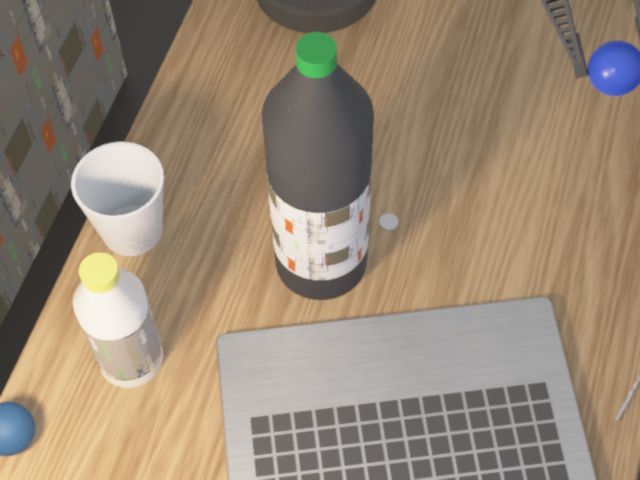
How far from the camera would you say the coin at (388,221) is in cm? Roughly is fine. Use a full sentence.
Relative to the camera, the coin at (388,221) sits at a depth of 111 cm.

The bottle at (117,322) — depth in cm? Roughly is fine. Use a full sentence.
By my estimate, the bottle at (117,322) is 93 cm from the camera.

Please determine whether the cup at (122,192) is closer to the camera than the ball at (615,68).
no

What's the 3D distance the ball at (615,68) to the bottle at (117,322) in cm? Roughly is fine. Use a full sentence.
The bottle at (117,322) lies at a distance from the ball at (615,68) of about 44 cm.

